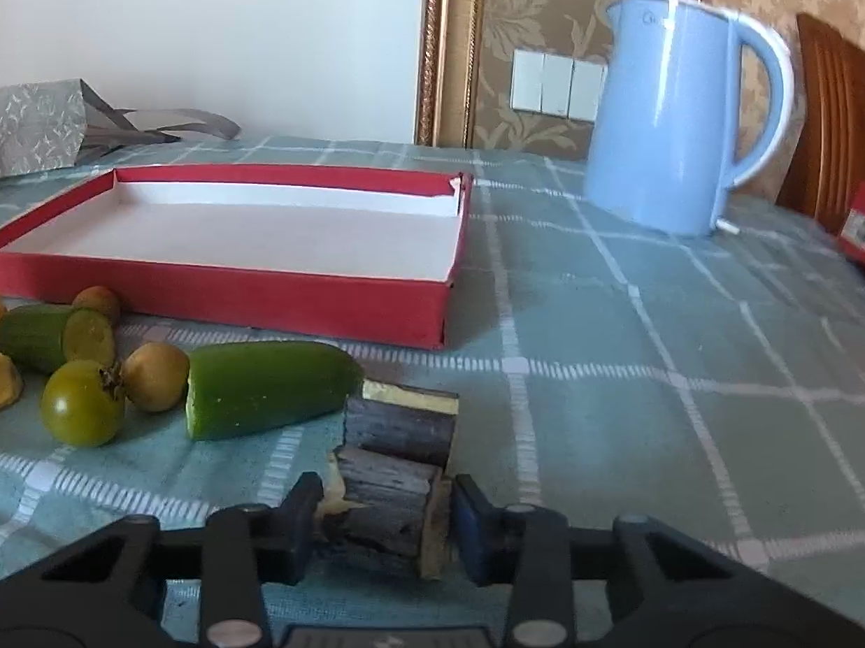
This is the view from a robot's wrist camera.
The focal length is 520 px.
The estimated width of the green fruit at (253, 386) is 32 mm.
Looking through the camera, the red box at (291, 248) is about 333 mm away.
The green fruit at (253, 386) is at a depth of 182 mm.
